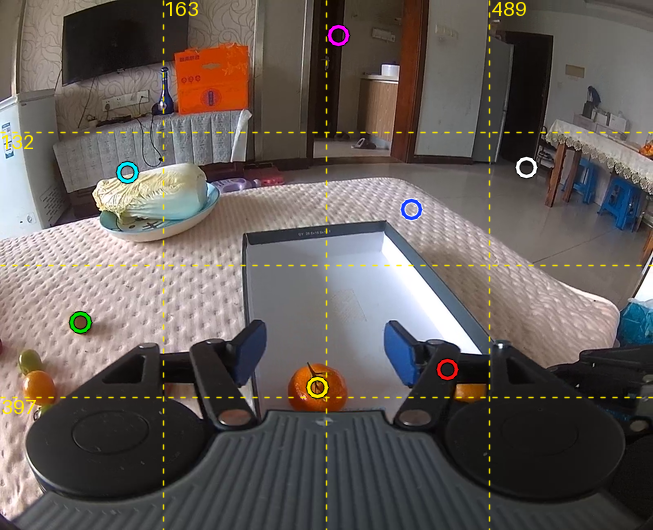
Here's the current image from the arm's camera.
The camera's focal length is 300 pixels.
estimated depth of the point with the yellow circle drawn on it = 18 cm
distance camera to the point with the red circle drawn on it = 8 cm
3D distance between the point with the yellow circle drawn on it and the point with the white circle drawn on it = 425 cm
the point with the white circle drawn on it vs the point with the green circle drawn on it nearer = The point with the green circle drawn on it
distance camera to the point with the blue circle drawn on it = 51 cm
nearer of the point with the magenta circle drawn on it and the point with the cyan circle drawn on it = The point with the cyan circle drawn on it
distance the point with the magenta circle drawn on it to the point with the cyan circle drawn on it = 270 cm
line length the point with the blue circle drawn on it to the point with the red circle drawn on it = 46 cm
